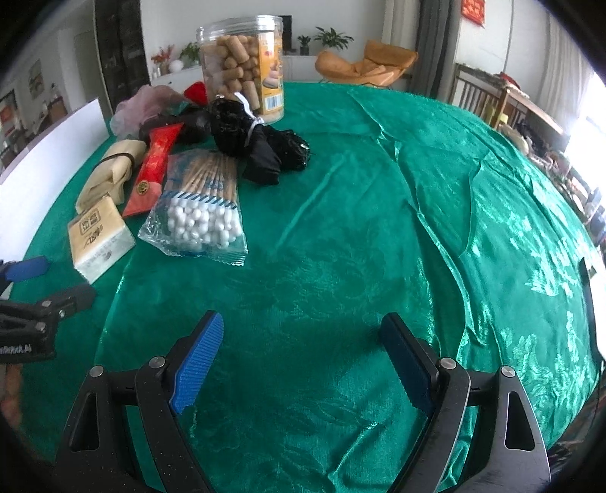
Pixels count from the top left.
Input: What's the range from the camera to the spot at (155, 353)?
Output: Approx. 10 cm.
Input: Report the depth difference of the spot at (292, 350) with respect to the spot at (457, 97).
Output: Approx. -135 cm.
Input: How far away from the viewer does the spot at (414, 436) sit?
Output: Approx. 8 cm.
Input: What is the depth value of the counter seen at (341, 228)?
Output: Approx. 16 cm.
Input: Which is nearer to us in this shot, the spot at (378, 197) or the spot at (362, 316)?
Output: The spot at (362, 316).
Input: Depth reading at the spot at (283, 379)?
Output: Approx. 10 cm.
